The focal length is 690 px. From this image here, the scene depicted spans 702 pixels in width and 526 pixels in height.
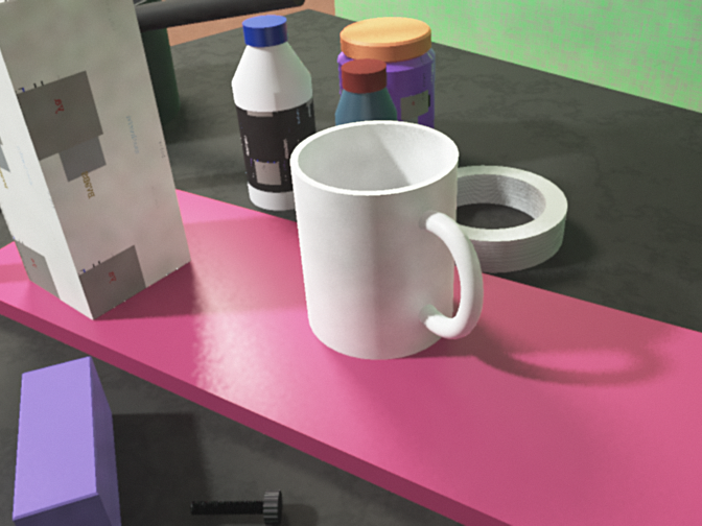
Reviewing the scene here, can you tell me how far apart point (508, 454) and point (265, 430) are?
11.5 centimetres

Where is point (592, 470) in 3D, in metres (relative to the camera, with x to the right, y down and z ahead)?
(0.103, 0.088, 0.294)

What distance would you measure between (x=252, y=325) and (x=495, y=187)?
0.217m

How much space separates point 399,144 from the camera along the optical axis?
0.371 metres

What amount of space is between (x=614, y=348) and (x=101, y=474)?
0.828 ft

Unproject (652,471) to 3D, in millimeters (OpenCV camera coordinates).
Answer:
(127, 88, 292)

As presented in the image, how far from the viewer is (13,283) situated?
43.4 cm

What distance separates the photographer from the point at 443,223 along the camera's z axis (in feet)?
0.997

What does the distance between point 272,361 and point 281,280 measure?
73 millimetres

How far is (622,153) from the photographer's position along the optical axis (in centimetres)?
56.4

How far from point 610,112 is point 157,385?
0.479 m

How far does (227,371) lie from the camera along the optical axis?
35.7 centimetres

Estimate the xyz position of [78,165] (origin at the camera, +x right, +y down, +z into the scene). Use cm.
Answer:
(-14.2, -5.1, 35.8)

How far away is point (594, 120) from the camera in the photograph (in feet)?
2.038

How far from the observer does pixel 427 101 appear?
53.3 centimetres

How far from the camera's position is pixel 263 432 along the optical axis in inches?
13.29

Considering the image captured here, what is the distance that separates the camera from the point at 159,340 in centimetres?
38.0
